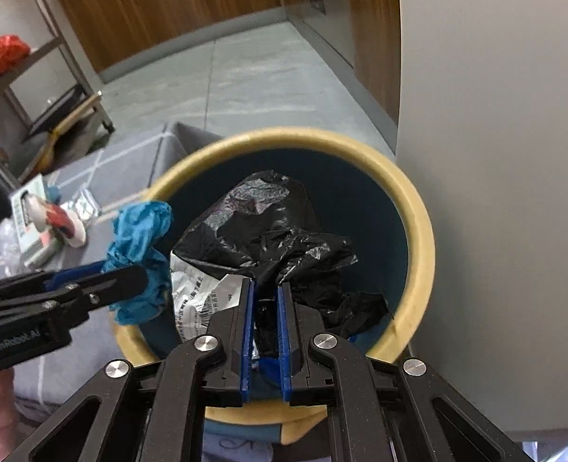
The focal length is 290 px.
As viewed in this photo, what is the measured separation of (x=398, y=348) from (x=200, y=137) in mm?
402

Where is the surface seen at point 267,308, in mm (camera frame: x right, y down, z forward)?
(-7, 34, 126)

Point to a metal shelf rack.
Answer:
(8, 45)

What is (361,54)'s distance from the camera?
53.0cm

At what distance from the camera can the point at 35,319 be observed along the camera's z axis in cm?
7.6

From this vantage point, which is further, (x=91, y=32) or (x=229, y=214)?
(x=91, y=32)

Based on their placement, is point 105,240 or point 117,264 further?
point 105,240

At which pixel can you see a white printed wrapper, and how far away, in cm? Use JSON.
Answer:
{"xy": [201, 295], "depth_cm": 15.0}

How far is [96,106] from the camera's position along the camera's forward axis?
32.08 inches

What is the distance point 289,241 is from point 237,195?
50mm

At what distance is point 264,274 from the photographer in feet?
0.442

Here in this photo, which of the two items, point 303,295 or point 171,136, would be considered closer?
point 303,295

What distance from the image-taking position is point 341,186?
0.270m

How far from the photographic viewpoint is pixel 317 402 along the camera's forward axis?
0.071m

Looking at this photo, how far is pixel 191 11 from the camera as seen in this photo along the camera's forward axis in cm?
117.7

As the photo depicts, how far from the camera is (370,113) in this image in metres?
0.643

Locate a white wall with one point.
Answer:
(525, 140)

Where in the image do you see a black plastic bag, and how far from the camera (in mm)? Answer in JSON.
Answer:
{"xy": [267, 234], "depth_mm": 159}

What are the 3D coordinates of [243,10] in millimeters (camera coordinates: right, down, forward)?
(-203, -1198, 1234)

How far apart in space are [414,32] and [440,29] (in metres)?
0.036

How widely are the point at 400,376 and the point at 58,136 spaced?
92.2 cm
